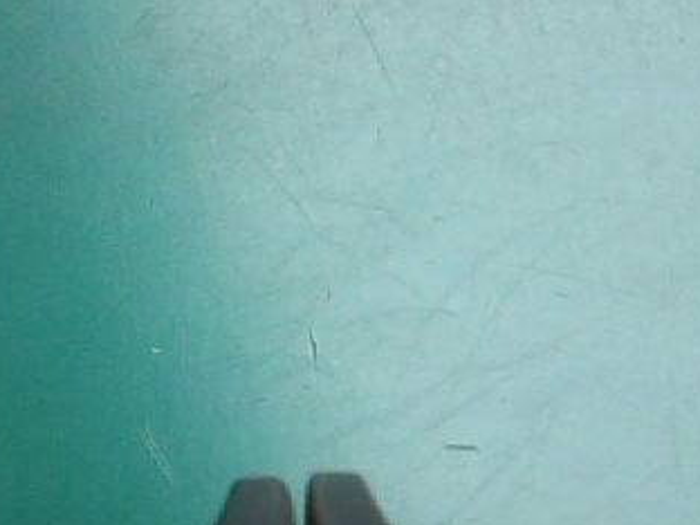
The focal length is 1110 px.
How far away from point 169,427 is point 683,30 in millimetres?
198

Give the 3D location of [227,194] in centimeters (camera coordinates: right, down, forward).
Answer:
(-3.7, -2.1, 33.5)

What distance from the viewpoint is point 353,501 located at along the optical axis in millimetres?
109

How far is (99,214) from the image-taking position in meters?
0.33

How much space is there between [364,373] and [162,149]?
93 millimetres

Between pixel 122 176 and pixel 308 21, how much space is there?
0.08 meters

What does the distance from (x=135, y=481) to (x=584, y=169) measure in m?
0.16

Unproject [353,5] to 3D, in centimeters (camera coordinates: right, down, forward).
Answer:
(0.1, -8.2, 35.3)

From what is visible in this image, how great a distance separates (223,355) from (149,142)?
71mm

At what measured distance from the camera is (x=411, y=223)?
1.093 ft

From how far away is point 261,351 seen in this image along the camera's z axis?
12.68 inches

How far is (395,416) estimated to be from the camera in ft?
1.04

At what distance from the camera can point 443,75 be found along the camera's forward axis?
13.64 inches

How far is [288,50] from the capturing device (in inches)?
13.71

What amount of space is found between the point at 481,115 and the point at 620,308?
7.2 cm

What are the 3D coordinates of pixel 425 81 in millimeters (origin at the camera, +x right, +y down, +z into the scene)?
(23, -56, 346)

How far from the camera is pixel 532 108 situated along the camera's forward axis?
344 millimetres

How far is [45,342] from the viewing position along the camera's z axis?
1.057 feet
